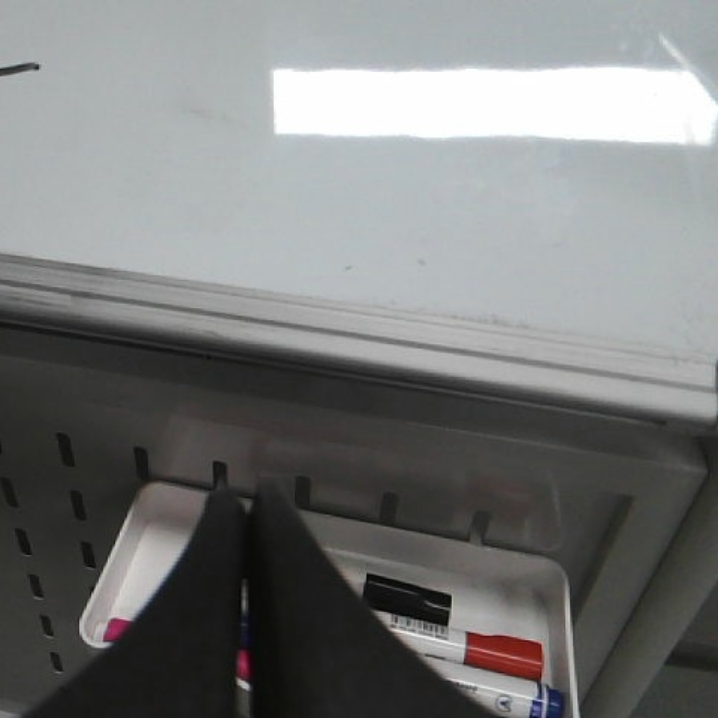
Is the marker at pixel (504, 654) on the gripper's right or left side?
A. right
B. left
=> A.
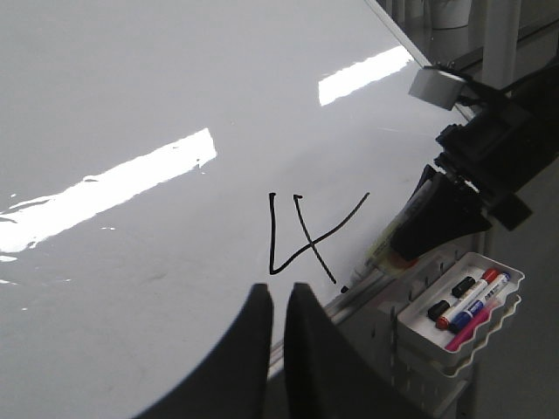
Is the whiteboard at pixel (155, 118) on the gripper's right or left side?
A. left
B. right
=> A.
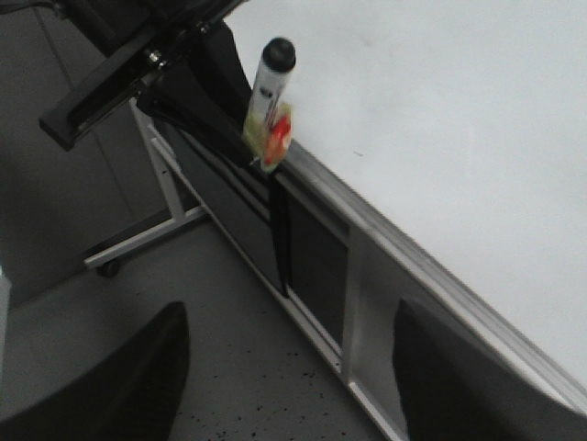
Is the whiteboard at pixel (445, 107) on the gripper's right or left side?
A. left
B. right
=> B.
